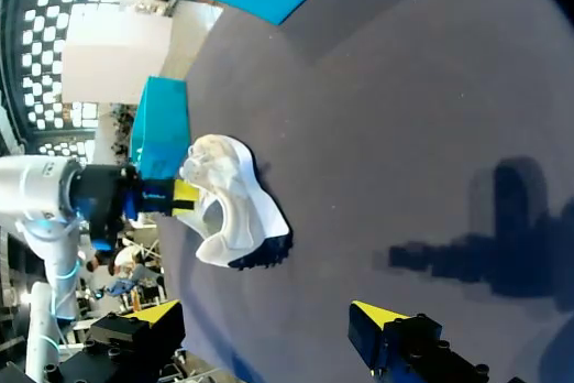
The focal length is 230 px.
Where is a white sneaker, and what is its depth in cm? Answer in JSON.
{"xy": [235, 217], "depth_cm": 31.0}
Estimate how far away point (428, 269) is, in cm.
17.7
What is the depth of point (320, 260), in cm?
28.3
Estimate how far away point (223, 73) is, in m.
0.454
